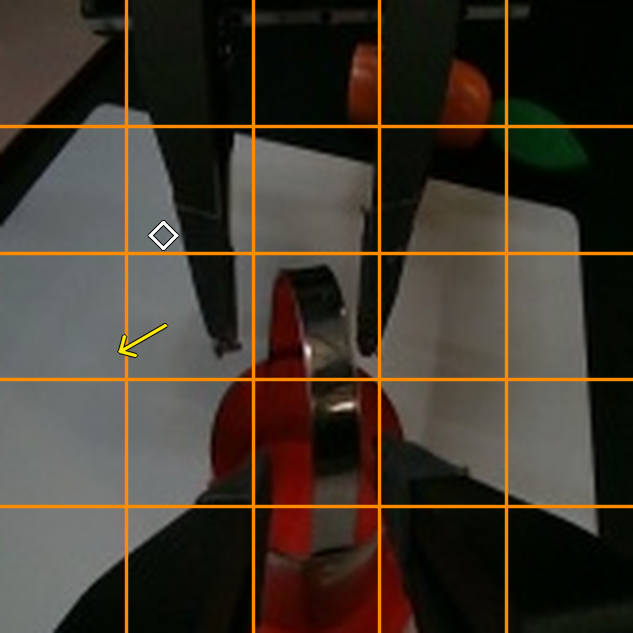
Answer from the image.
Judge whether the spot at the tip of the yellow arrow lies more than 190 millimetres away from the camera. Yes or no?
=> yes
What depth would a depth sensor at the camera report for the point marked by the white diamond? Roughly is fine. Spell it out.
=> two hundred eighty-eight millimetres
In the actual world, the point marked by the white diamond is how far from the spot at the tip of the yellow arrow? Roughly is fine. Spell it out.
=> sixty millimetres
